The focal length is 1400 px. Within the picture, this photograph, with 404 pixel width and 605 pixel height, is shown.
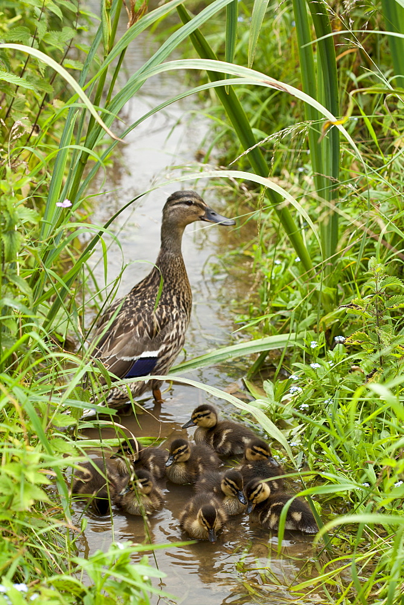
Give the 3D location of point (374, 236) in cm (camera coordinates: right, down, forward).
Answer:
(80, -31, 653)

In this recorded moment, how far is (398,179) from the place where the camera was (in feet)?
23.6

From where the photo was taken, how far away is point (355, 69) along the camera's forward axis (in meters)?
9.92

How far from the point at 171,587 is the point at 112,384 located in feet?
2.32

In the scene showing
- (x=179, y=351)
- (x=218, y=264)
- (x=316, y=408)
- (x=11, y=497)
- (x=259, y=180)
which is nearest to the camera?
(x=11, y=497)

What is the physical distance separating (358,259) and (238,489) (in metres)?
1.09

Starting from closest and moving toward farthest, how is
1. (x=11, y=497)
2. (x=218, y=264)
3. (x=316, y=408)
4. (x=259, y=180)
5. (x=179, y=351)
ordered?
(x=11, y=497) → (x=259, y=180) → (x=316, y=408) → (x=179, y=351) → (x=218, y=264)

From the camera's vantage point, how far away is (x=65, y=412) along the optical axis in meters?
5.13

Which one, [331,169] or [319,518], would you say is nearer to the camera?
[319,518]

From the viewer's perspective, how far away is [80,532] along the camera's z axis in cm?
470

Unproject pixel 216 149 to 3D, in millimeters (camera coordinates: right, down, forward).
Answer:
(137, -1415, 12945)

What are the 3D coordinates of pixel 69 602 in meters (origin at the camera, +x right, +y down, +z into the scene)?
(-0.34, 0.78, 3.63)

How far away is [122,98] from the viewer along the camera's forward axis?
14.9 feet

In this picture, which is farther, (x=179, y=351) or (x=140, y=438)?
(x=179, y=351)

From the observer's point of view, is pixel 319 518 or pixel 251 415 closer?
pixel 319 518

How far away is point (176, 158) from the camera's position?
1244 centimetres

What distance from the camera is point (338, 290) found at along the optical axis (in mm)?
7043

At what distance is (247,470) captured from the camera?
5844 millimetres

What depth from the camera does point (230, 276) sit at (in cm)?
954

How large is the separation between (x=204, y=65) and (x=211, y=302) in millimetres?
4850

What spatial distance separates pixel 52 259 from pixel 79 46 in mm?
2624

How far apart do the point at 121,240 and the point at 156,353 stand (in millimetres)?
3351

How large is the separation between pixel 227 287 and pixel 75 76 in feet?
12.0
